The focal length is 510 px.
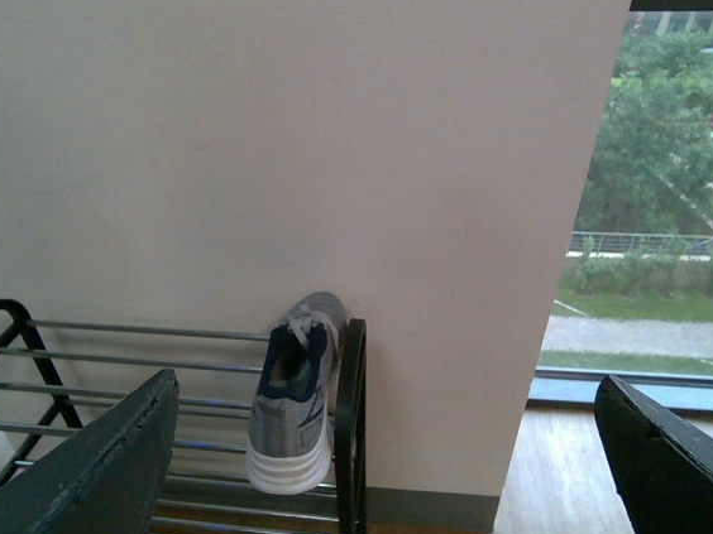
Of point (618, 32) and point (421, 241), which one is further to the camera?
point (421, 241)

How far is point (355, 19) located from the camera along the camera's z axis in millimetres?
461

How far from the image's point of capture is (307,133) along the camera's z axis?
1.699 feet

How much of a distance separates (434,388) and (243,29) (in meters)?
0.490

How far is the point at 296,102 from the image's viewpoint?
1.651 ft

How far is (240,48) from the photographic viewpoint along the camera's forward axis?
481mm

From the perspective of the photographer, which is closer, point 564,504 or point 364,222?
point 364,222

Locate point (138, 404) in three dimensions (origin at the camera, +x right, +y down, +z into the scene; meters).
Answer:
(-0.037, 0.023, 0.084)

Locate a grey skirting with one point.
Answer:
[435, 510]

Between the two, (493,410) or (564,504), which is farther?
(564,504)

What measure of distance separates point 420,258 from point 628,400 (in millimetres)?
493

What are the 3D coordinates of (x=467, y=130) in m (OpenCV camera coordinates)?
(0.110, -0.136, 0.506)

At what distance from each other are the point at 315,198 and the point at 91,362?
0.421m

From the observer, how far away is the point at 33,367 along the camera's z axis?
2.278 ft

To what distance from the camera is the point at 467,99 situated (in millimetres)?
490

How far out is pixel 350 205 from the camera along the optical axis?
554 millimetres

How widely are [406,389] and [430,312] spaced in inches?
5.24

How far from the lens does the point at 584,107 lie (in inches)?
19.21
